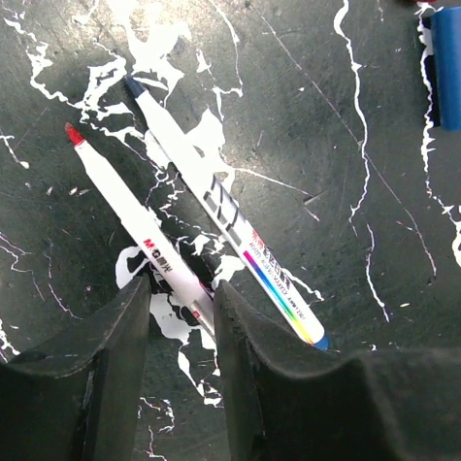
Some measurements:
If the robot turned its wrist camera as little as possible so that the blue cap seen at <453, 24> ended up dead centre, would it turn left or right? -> Right
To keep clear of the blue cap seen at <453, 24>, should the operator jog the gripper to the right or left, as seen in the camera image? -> Left
